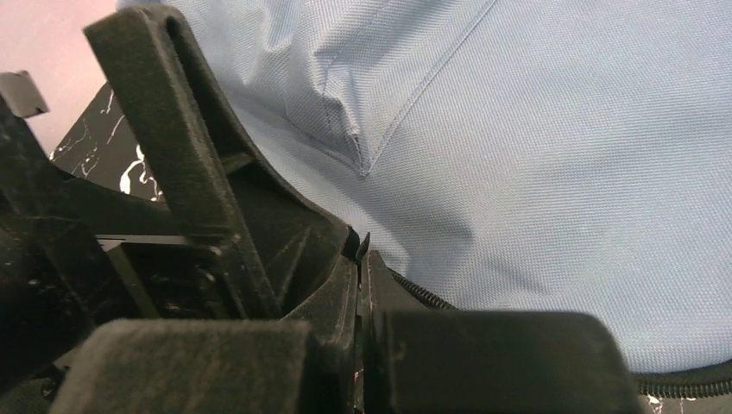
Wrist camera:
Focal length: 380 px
Distance of the point at (514, 175) from camera < 300 millimetres? True or false?
True
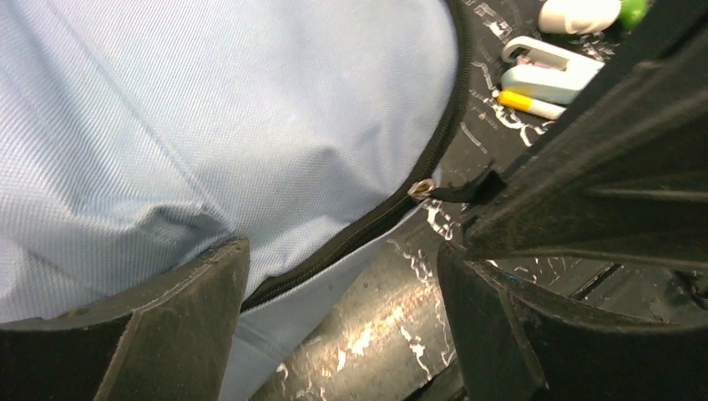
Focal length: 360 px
Distance of the point at (440, 236) from camera < 230 millimetres? True or false?
False
